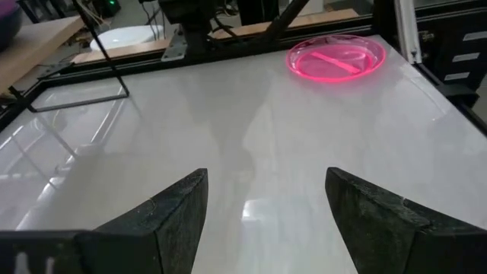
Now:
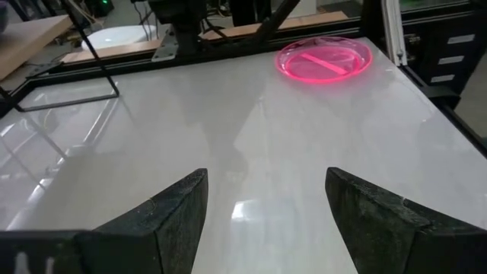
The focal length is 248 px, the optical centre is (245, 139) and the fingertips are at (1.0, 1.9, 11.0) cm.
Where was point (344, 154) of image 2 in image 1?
[354, 154]
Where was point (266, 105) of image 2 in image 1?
[274, 103]
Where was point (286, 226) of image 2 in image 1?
[295, 226]
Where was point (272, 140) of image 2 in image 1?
[280, 139]
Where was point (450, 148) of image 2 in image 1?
[466, 148]
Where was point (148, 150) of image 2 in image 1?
[157, 150]
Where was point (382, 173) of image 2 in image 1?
[393, 173]
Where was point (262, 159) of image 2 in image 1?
[270, 159]
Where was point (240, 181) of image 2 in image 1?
[248, 181]
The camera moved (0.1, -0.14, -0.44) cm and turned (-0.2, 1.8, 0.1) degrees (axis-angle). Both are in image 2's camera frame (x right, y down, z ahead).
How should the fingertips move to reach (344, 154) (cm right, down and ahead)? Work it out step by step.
Same point in image 1: (354, 154)
Lens distortion: small
With the camera's turn undone = (354, 154) rotated by (0.2, -1.8, -0.1) degrees = (345, 153)
Shift in x = 345 - 344 = 1 px, too small to triangulate
Depth by eye ≈ 27.3 cm
Right of the camera = (x - centre x) · depth / focal length = (344 - 245) · 27.3 / 248 = 10.9 cm
Down from the camera = (y - centre y) · depth / focal length = (154 - 139) · 27.3 / 248 = 1.7 cm
From the fingertips = (right, down, depth) - fingertips = (10.9, 1.7, 27.3) - (1.0, 1.9, 11.0) = (9.9, -0.2, 16.3) cm
Is that point where the fingertips would close? no
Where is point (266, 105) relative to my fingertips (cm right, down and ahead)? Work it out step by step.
Same point in image 1: (274, 103)
Lens distortion: small
With the camera's turn undone = (274, 103) rotated by (0.2, -1.8, -0.1) degrees = (266, 102)
Shift in y = 102 - 105 = -3 px, too small to triangulate
Depth by eye ≈ 36.1 cm
Right of the camera = (x - centre x) · depth / focal length = (266 - 245) · 36.1 / 248 = 3.1 cm
Down from the camera = (y - centre y) · depth / focal length = (105 - 139) · 36.1 / 248 = -4.9 cm
From the fingertips = (right, down, depth) - fingertips = (3.1, -4.9, 36.1) - (1.0, 1.9, 11.0) = (2.1, -6.8, 25.1) cm
Is that point where the fingertips would close? no
